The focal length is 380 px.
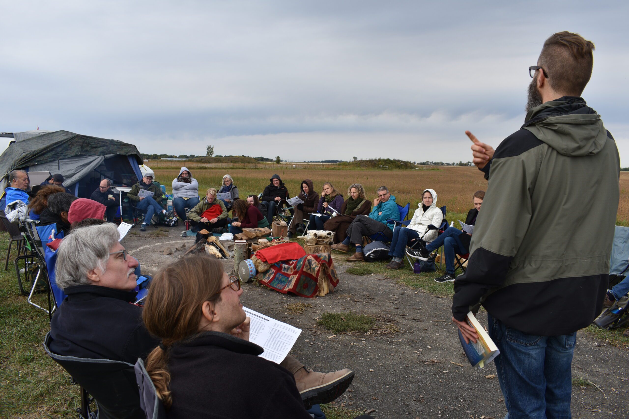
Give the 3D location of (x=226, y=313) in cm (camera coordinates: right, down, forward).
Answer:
(-29, 33, 122)

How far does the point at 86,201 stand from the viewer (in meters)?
3.44

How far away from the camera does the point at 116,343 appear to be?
1.54 metres

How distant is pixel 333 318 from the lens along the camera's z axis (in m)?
3.71

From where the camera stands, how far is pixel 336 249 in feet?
23.1

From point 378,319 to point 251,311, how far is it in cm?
179

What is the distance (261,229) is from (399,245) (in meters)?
2.58

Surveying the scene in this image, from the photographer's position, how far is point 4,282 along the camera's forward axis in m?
4.72

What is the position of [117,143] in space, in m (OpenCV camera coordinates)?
(-5.86, -1.96, 11.21)

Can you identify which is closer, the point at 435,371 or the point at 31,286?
the point at 435,371

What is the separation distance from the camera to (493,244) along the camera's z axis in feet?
4.27

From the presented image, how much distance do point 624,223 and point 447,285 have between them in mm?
8684

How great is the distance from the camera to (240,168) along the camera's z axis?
4522cm

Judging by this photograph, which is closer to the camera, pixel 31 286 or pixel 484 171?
pixel 484 171

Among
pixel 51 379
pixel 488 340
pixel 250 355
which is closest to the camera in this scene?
pixel 250 355

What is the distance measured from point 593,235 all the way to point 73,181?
10.7m

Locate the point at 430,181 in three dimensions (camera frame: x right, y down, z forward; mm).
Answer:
(8385, -2001, 27188)

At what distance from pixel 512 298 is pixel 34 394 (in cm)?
300

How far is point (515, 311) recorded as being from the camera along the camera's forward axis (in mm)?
1348

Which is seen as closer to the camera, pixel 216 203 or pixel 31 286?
pixel 31 286

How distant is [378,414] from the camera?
91.7 inches

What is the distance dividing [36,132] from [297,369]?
39.9 feet

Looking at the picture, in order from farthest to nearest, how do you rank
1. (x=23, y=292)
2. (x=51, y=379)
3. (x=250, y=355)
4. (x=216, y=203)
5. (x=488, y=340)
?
(x=216, y=203), (x=23, y=292), (x=51, y=379), (x=488, y=340), (x=250, y=355)
